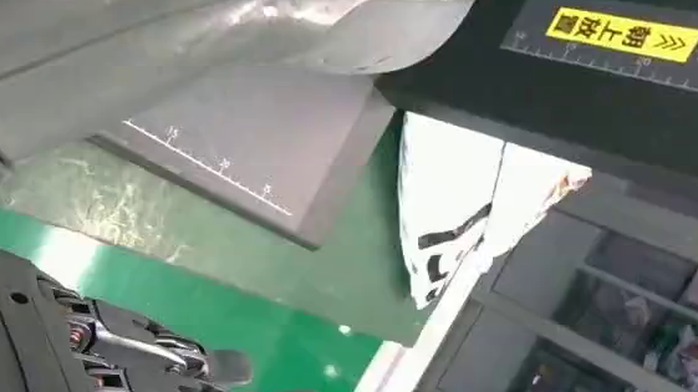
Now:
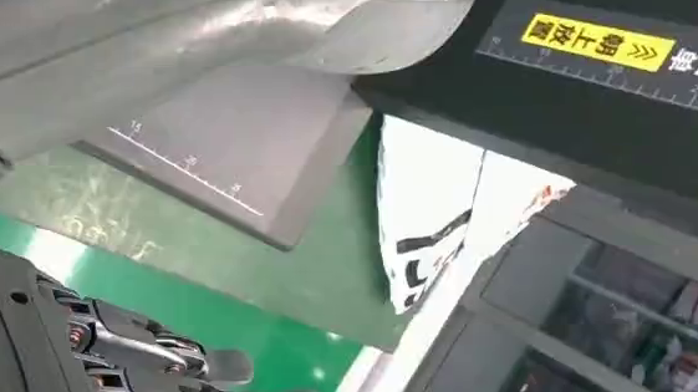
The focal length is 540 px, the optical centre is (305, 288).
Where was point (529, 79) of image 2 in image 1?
[555, 73]
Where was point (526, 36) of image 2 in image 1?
[551, 30]
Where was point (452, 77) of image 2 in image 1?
[477, 73]
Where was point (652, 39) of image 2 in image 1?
[680, 29]
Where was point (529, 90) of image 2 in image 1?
[556, 84]
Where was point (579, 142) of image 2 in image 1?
[608, 134]
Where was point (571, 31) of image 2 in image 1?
[597, 24]
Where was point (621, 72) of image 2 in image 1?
[649, 64]
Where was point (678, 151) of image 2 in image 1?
out of view
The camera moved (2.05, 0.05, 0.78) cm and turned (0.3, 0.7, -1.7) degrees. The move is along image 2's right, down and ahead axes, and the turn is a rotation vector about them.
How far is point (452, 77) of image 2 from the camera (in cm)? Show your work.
Same point in image 1: (477, 73)
Lens distortion: small
With the camera's turn undone = (477, 73) rotated by (-0.3, -0.7, 1.7) degrees = (476, 82)
Shift in x = 476 − 452 = 24 px
Pixels from centre = 476 − 305 = 171 px
Depth = (focal length × move right − pixels from centre × move ahead) / shift = (540 × 2.05 − 171 × 0.78) / 24 = (1107 − 133.38) / 24 = 973.62 / 24 = 40.6 cm
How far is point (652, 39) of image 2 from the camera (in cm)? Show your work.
Same point in image 1: (680, 29)
Lens distortion: small
With the camera's turn undone = (680, 29) rotated by (-0.3, -0.7, 1.7) degrees = (677, 46)
Shift in x = 677 − 652 = 25 px
Pixels from centre = 677 − 305 = 372 px
Depth = (focal length × move right − pixels from centre × move ahead) / shift = (540 × 2.05 − 372 × 0.78) / 25 = (1107 − 290.16) / 25 = 816.84 / 25 = 32.7 cm
